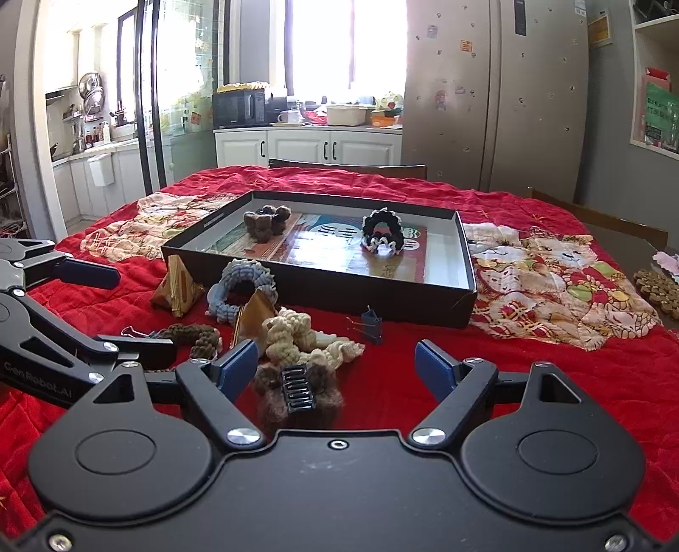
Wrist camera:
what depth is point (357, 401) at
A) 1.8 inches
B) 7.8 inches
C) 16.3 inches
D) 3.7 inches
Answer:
B
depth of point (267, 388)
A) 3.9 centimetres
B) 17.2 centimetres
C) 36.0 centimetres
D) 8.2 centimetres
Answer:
B
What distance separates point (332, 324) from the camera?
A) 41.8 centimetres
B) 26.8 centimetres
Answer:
B
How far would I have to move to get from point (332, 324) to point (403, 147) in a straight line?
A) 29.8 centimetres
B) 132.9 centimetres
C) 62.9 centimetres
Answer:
B
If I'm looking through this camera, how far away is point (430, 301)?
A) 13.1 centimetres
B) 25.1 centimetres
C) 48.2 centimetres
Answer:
B
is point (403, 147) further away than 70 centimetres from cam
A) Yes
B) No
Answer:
A
